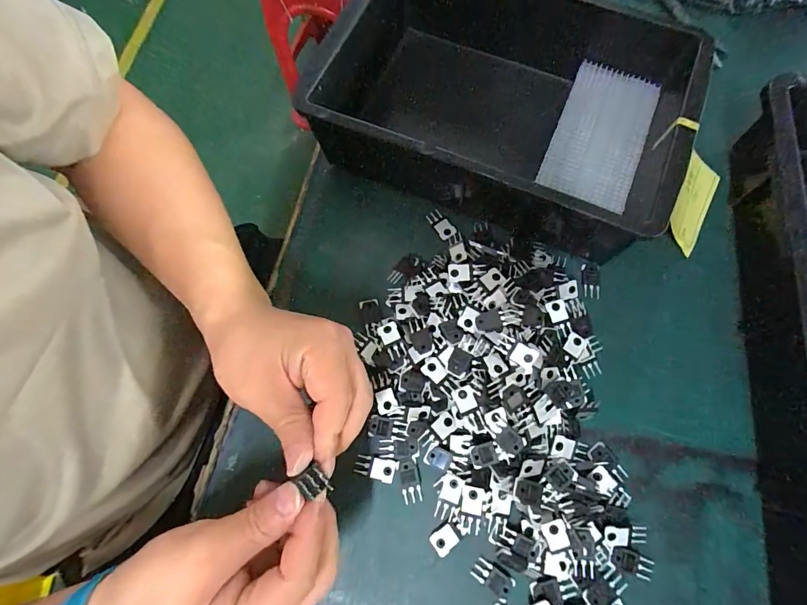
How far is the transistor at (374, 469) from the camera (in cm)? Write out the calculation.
Edges: (355, 460), (396, 473)
Physical size ≈ 3.2 cm
Apparent size = √((396 − 355)² + (473 − 460)²) = 43 px
Focal length ≈ 390 px
Distance from the camera = focal length × physical size / apparent size = 390 × 3.2 / 43 = 29.0 cm
